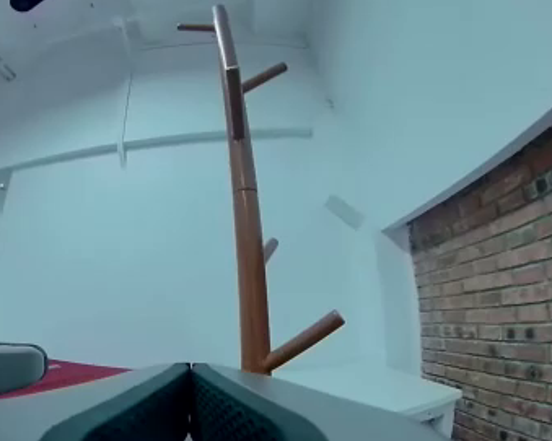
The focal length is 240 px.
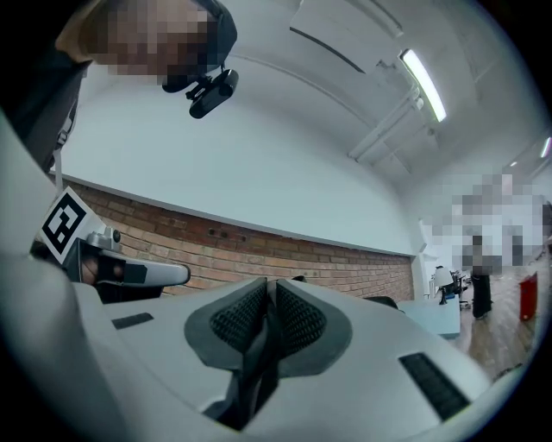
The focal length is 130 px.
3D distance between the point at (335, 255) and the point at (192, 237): 105.7 cm
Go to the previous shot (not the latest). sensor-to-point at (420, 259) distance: 122.8 cm
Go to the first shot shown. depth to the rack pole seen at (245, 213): 29.9 cm
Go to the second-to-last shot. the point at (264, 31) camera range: 182.1 cm
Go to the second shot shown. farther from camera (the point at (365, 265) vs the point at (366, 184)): the point at (366, 184)
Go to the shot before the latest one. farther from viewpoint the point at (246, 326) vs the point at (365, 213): the point at (365, 213)
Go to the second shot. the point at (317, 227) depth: 87.3 cm
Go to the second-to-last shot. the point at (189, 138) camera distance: 148.4 cm
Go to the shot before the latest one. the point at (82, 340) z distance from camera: 96.6 cm
